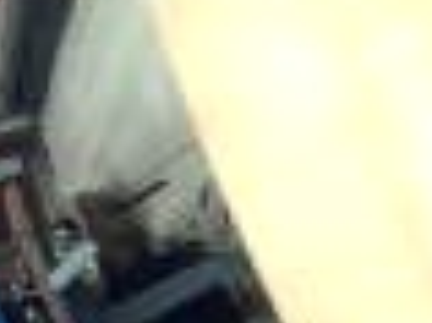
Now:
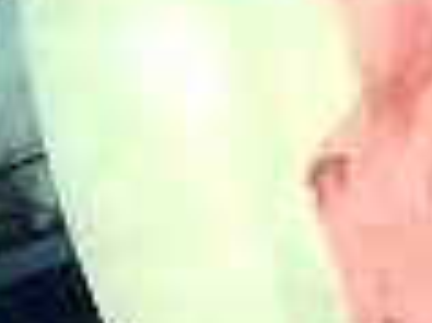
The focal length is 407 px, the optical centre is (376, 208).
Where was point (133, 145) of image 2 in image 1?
[411, 252]
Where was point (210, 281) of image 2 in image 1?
out of view
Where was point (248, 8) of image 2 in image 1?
out of view
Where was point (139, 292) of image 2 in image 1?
out of view
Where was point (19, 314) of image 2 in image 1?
out of view
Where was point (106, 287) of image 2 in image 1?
out of view
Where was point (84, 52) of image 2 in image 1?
[309, 132]
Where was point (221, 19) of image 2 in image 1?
out of view
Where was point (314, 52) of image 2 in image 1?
out of view
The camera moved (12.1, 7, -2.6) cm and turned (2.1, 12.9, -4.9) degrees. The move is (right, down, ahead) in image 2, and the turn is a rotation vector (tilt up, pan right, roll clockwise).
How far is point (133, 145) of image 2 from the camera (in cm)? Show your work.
Same point in image 1: (411, 252)
Lens distortion: too large to triangulate
Depth by eye ~ 23.2 cm
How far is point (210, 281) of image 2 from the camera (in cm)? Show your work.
Same point in image 1: out of view, so can't triangulate
Depth by eye ~ 23.1 cm
